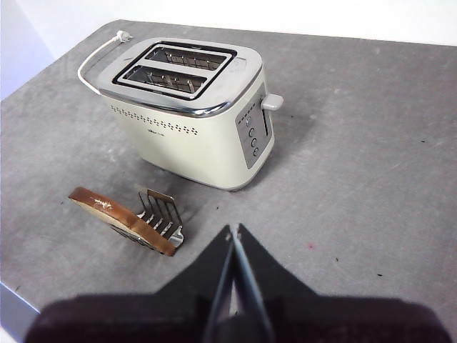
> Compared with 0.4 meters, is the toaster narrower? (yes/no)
yes
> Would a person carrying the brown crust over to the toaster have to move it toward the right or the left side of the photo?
right
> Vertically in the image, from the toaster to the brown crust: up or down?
down
